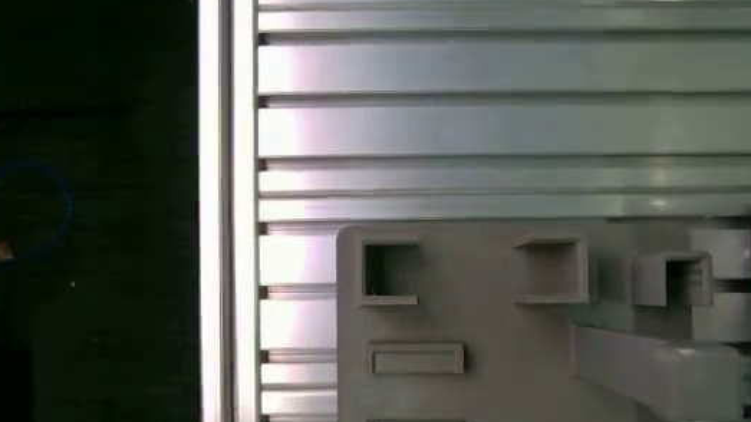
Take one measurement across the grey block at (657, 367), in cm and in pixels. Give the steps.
Real size ≈ 2.9 cm
Endpoints: (652, 410), (661, 340)
Size in the image = √((661 - 652)² + (410 - 340)²) = 71 px
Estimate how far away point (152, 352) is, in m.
1.195
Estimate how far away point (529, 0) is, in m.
0.358
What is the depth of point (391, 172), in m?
0.356
